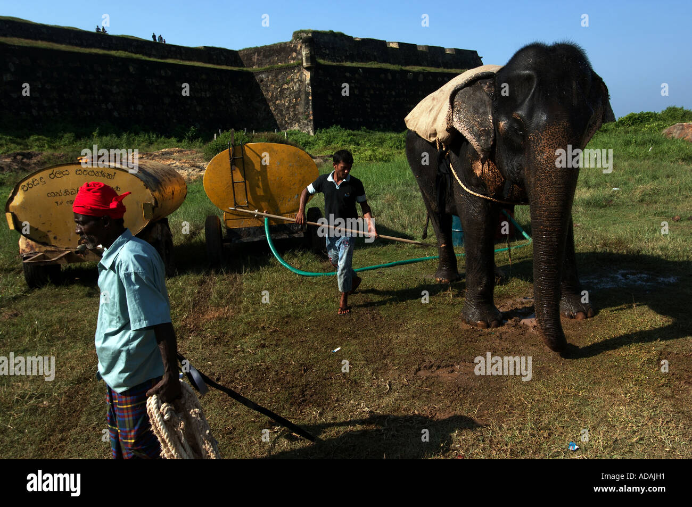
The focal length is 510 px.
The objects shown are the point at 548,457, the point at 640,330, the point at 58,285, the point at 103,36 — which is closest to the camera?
the point at 548,457

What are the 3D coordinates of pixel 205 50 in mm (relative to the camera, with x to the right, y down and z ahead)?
(-7661, -11035, 27797)

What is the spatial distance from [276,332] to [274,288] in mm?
1526

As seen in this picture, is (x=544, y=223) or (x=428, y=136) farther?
(x=428, y=136)

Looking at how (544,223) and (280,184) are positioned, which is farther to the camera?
(280,184)

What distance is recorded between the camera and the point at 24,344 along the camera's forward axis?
5574 millimetres

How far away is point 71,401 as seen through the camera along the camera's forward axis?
177 inches

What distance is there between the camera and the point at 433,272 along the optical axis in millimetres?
7684

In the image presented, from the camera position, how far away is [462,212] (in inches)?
213

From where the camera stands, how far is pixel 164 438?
262 centimetres

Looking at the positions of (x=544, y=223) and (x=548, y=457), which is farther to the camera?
(x=544, y=223)

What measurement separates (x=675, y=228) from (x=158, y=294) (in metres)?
9.14

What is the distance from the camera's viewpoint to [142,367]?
2748 mm

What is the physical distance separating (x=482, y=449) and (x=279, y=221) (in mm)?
5707

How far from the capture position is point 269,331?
5.81 metres

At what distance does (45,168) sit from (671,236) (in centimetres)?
954

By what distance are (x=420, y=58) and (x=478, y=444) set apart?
110 ft

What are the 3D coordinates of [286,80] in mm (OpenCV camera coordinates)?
(-3246, -9376, 27688)

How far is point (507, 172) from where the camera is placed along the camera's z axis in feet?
15.4

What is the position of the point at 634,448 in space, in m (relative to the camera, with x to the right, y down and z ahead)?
(1.89, 1.28, 3.34)

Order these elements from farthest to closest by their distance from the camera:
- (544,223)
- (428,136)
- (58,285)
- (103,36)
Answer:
(103,36)
(58,285)
(428,136)
(544,223)

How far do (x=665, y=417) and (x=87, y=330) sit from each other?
5803mm

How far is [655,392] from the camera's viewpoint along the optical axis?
396 cm
